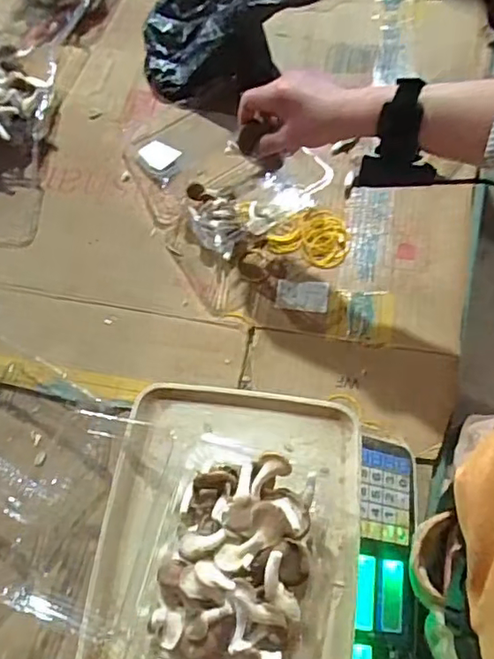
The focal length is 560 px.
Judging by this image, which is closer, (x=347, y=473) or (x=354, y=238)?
(x=347, y=473)

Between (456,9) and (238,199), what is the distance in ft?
1.44

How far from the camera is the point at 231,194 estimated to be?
0.71m

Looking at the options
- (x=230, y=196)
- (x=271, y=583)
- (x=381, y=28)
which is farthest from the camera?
(x=381, y=28)

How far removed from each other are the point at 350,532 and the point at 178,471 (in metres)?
0.16

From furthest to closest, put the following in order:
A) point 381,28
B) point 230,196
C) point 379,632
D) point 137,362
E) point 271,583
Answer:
point 381,28 → point 230,196 → point 137,362 → point 379,632 → point 271,583

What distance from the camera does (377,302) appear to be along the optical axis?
0.65 metres

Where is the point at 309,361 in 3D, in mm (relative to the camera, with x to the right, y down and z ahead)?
(70, 35, 635)

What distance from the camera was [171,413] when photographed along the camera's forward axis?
1.750 feet

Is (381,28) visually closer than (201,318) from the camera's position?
No

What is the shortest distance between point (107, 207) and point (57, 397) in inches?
9.93

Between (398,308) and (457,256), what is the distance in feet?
0.34

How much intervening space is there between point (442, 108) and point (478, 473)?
0.31 m

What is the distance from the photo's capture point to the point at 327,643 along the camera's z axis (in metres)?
0.45

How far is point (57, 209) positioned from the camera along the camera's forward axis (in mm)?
720

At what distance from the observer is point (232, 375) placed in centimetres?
63.0

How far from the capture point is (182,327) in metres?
0.65

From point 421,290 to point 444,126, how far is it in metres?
0.21

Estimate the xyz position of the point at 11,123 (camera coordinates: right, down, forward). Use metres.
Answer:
(-0.299, -0.262, 0.709)

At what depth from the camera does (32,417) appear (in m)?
0.62

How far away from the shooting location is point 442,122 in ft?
1.61

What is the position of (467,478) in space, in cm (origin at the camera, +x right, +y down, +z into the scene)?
(14.9, 10.0, 38.7)

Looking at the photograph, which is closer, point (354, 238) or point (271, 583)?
point (271, 583)
